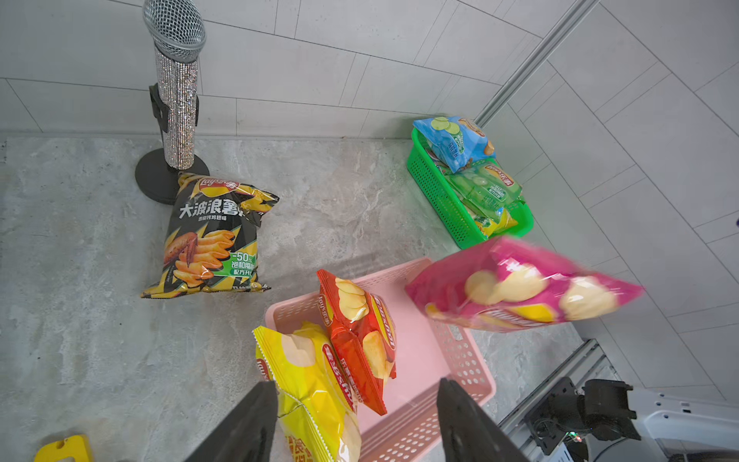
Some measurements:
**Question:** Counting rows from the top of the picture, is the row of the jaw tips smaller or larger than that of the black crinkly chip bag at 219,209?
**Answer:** larger

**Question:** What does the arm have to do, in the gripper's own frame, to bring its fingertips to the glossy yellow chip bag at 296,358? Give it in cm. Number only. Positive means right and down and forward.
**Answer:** (-6, 12, 12)

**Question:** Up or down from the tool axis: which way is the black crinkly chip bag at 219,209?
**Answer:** down

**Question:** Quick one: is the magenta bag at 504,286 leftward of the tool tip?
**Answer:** no

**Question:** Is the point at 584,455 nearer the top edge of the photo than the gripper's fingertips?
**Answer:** no

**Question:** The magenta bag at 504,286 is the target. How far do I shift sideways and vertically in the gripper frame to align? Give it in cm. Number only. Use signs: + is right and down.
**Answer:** (17, 9)

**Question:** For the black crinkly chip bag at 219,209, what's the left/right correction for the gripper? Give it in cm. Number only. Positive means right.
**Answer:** -21

